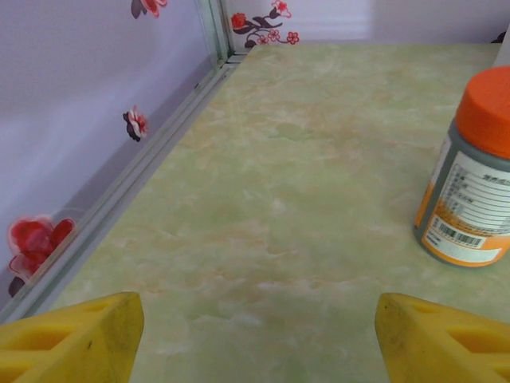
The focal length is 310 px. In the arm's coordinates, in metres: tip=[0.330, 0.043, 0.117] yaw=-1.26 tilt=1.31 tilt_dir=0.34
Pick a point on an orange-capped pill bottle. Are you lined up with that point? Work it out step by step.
Orange-capped pill bottle: pixel (475, 200)
Where the gripper would land if it went straight down: below the picture
Offset right in the picture ≈ 0.104 m
Offset up in the picture ≈ 0.063 m
Picture right, in the arm's axes = (cos(yaw), sin(yaw)) = (cos(-1.26), sin(-1.26)) = (0.306, -0.952)
Picture up, in the arm's axes = (-sin(yaw), cos(yaw)) = (0.952, 0.306)
Move = offset right × picture right + offset up × picture up = 0.104 × (0.306, -0.952) + 0.063 × (0.952, 0.306) = (0.092, -0.080) m
New position = tip + move = (0.330, 0.043) + (0.092, -0.080) = (0.422, -0.037) m
Distance to move = √(0.092² + (-0.080)²) = 0.122 m
Lined up (within 0.02 m)? 0.122 ≥ 0.02, so no
